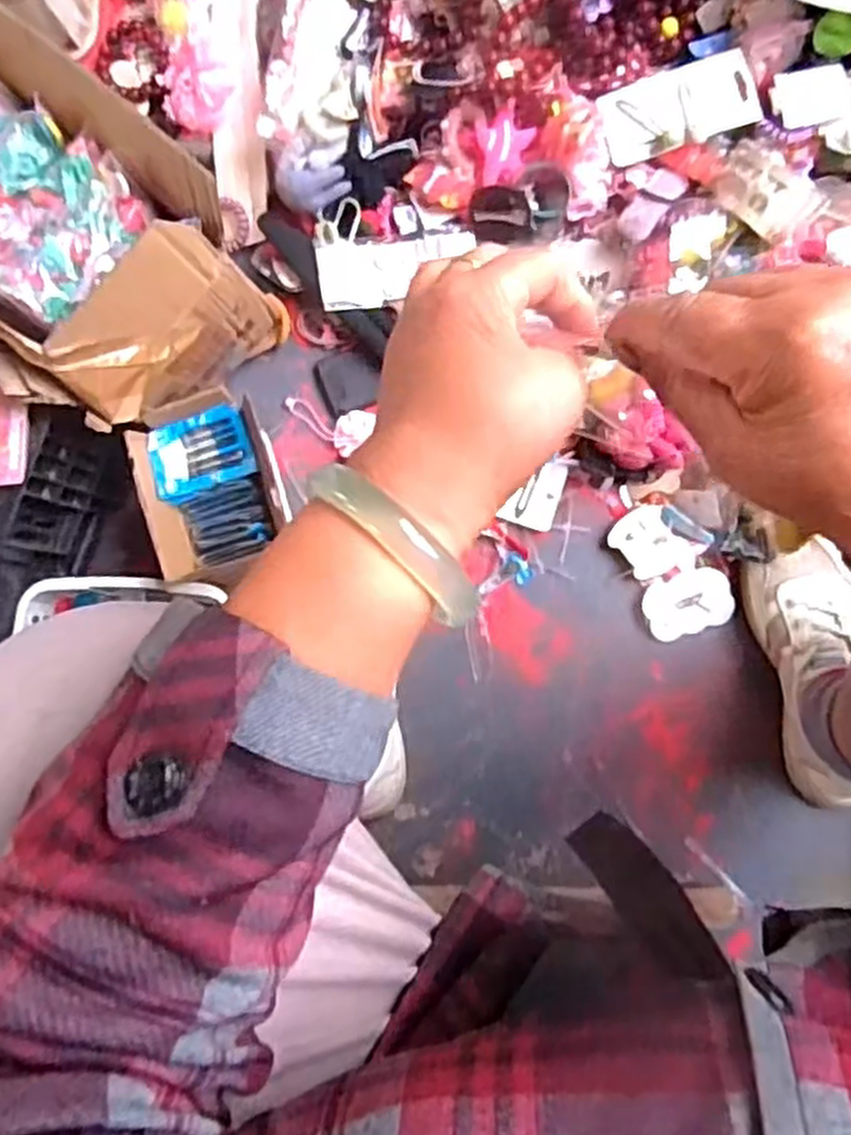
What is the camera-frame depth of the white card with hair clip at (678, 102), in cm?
72.9
